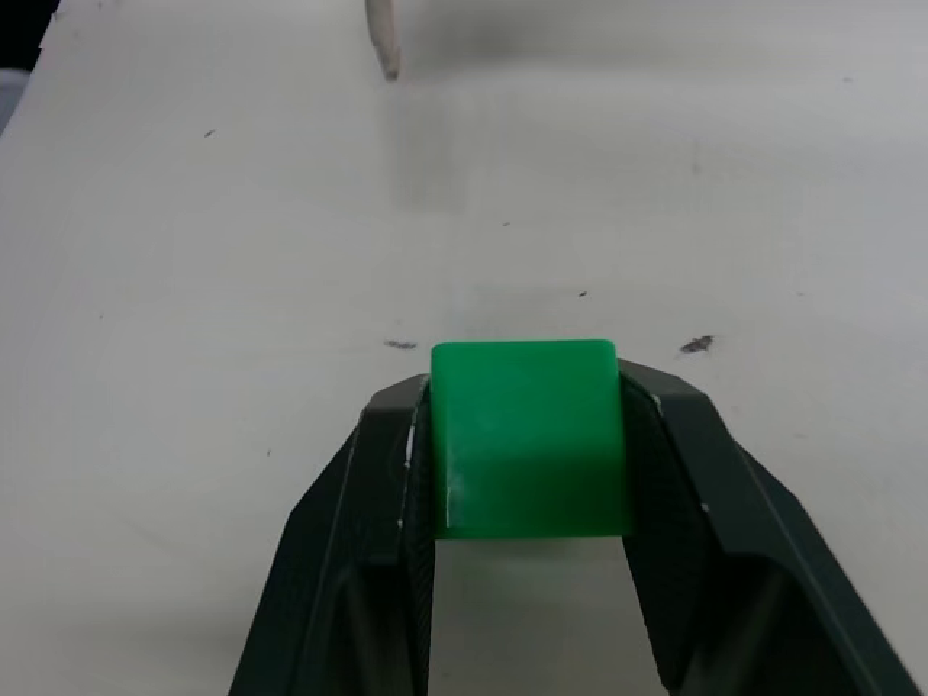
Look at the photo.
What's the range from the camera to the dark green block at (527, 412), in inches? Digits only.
3
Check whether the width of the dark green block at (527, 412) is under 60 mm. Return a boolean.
true
